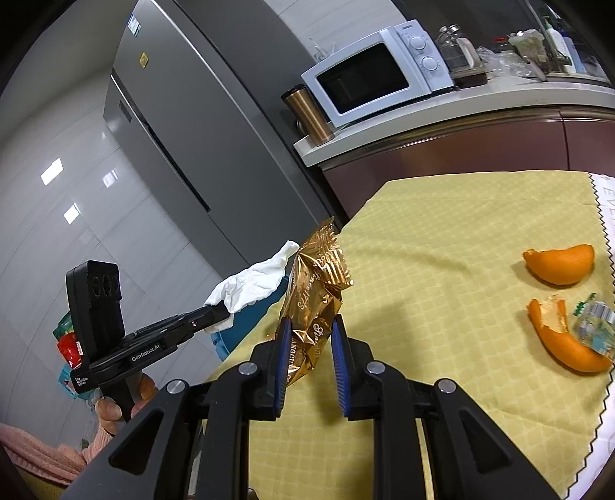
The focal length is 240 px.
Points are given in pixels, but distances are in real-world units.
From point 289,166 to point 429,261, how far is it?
560 millimetres

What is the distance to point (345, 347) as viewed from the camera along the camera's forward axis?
0.294 ft

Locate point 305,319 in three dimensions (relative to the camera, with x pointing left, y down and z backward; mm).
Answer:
(2, 28, -125)

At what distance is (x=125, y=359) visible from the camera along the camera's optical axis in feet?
0.428

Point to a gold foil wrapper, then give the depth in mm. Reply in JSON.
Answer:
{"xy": [317, 285], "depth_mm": 128}

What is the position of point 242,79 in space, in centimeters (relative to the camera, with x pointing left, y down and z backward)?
(20.2, -56.3, -52.8)

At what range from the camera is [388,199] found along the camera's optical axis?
1.148 ft

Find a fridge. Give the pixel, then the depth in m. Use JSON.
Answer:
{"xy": [173, 135], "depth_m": 0.702}

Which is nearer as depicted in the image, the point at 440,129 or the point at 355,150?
the point at 440,129

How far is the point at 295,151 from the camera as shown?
26.56 inches

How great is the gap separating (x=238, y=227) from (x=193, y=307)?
2.286ft

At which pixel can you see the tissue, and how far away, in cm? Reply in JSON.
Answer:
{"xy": [254, 283], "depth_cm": 20.7}

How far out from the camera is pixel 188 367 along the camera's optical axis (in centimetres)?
126.1

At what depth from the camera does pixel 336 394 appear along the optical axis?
0.549 feet

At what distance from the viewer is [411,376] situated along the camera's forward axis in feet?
0.477

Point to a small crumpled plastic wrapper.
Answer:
(594, 323)

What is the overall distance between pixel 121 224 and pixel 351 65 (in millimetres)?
1350

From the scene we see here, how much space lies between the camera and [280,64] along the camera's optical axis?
0.649 meters

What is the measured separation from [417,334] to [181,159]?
39.14 inches

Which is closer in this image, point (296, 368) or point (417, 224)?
point (296, 368)

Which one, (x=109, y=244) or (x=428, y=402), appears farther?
(x=109, y=244)
